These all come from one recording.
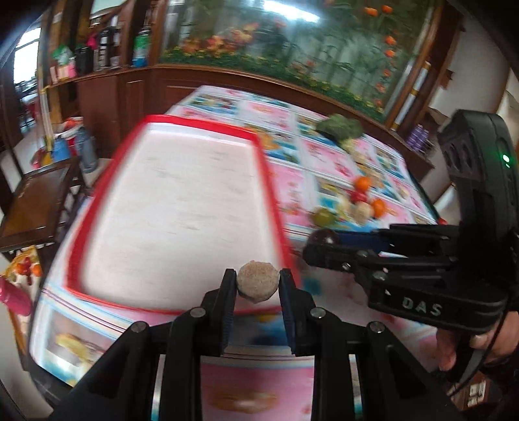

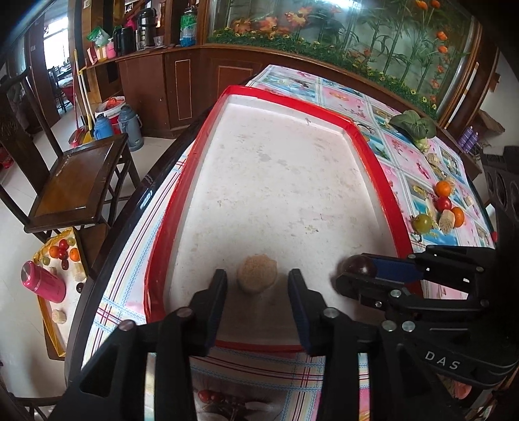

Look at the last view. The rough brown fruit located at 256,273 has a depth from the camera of four inches.
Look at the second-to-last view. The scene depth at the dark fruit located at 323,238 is six inches.
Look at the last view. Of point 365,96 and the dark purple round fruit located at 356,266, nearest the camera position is the dark purple round fruit located at 356,266.
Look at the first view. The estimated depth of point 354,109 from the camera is forty-four inches.
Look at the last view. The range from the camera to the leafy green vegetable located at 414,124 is thirteen inches.
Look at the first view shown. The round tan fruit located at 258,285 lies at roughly four inches from the camera.
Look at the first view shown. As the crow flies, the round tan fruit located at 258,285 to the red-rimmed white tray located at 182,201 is six inches.
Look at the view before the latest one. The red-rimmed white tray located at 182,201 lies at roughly nine inches from the camera.
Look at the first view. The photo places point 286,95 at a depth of forty-two inches.
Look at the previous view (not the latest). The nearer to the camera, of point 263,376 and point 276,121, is point 263,376.
